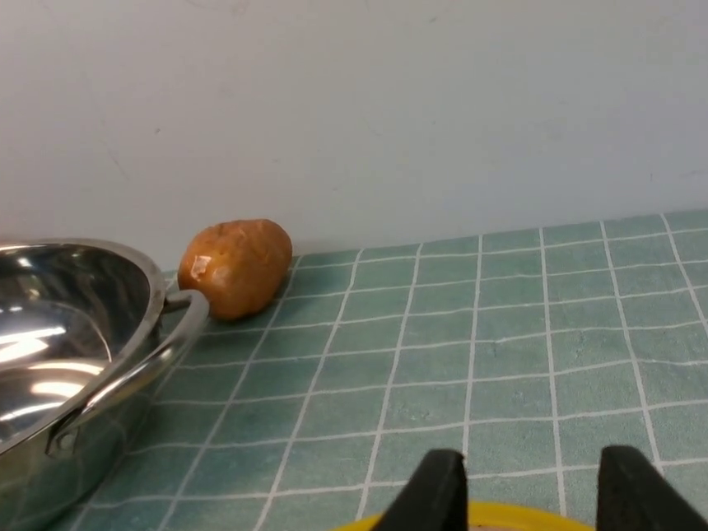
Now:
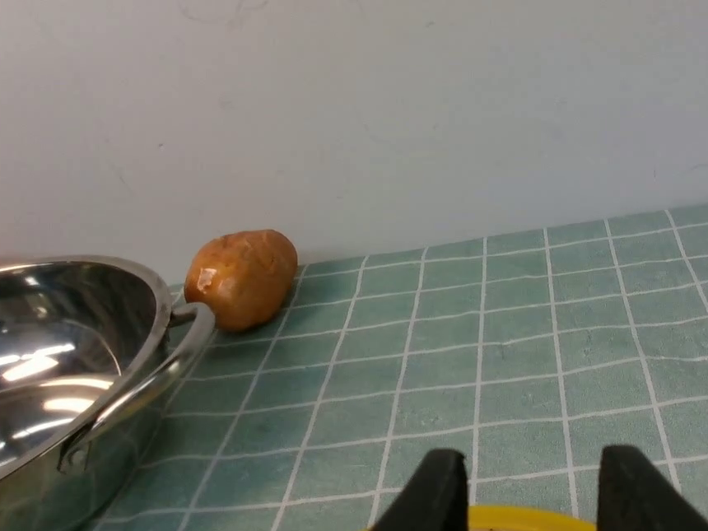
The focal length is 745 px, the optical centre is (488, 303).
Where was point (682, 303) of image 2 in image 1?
[676, 307]
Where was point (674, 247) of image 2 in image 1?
[669, 251]
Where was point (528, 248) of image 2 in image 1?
[523, 247]
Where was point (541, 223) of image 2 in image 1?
[537, 223]
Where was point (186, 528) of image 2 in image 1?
[172, 515]
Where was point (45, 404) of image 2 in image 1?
[33, 387]
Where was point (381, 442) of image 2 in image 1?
[371, 436]
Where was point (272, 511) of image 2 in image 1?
[260, 501]
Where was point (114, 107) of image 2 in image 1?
[113, 91]
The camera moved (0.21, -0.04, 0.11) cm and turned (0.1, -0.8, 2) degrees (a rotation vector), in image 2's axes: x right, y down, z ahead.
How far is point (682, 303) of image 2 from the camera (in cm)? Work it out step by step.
Same point in image 1: (676, 307)
Lens distortion: small
Corrected for the turn = (676, 307) rotated by (-0.1, 0.8, -2) degrees = (687, 302)
Disparity in x = 687 − 682 = 5 px, too small to triangulate
Depth by eye ≈ 43.6 cm
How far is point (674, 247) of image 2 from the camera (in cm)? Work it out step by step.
Same point in image 1: (669, 251)
Lens distortion: small
Corrected for the turn = (669, 251) rotated by (-0.1, 0.8, -2) degrees = (678, 246)
Disparity in x = 678 − 674 = 4 px, too small to triangulate
Depth by eye ≈ 49.6 cm
